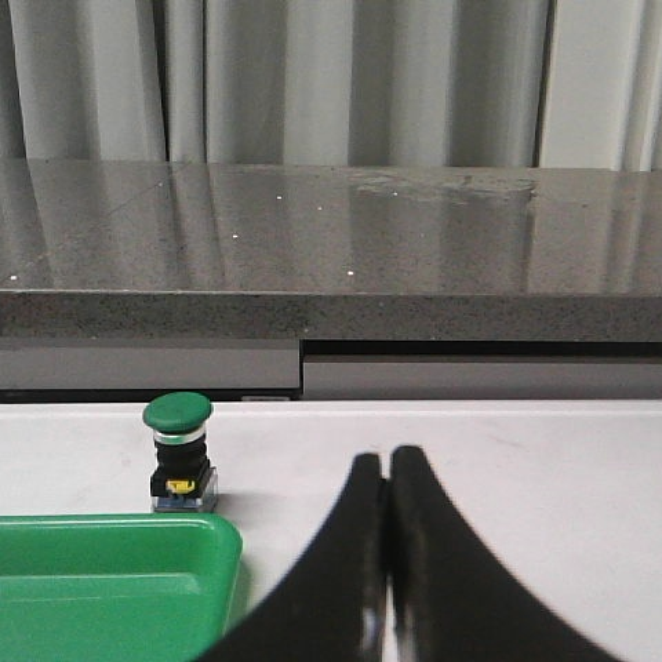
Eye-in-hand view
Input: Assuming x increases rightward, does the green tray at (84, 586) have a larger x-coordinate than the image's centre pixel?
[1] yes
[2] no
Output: [2] no
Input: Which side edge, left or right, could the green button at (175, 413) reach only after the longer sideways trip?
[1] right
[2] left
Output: [1] right
